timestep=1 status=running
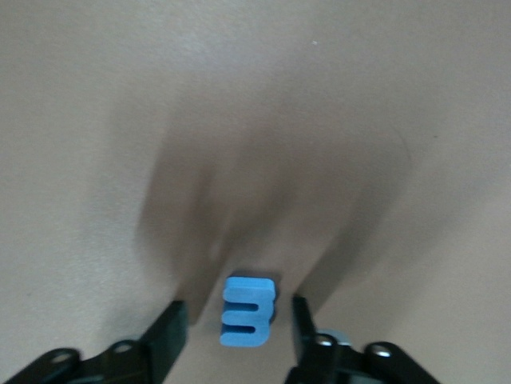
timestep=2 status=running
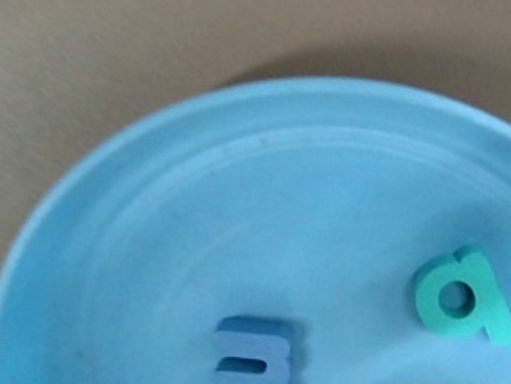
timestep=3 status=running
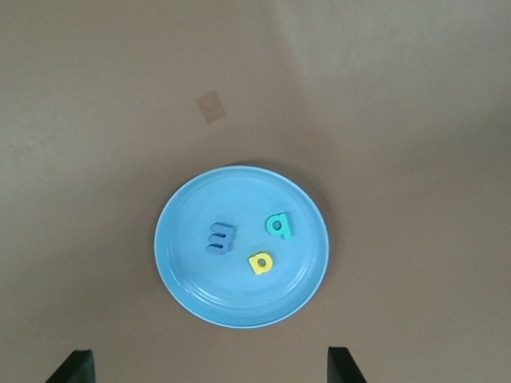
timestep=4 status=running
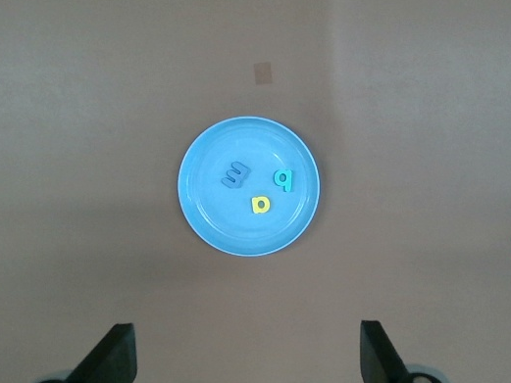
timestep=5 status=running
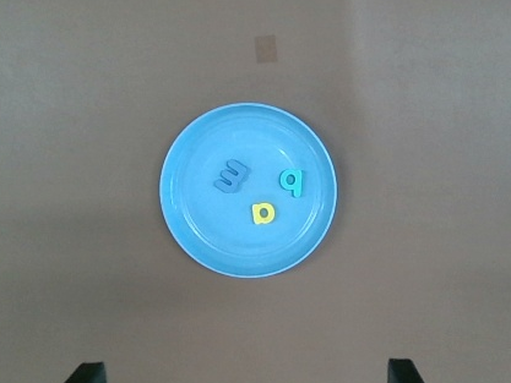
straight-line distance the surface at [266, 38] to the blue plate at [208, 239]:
0.239 m
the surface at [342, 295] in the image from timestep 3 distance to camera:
0.483 m
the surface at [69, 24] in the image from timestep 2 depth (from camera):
0.196 m
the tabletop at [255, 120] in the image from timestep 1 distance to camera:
0.123 m
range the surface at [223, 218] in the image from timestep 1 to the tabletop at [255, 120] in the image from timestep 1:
0.044 m
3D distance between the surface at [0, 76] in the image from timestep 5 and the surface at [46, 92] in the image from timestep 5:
0.056 m
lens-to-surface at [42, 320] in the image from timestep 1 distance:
0.152 m
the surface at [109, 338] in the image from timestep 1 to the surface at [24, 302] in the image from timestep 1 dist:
0.043 m
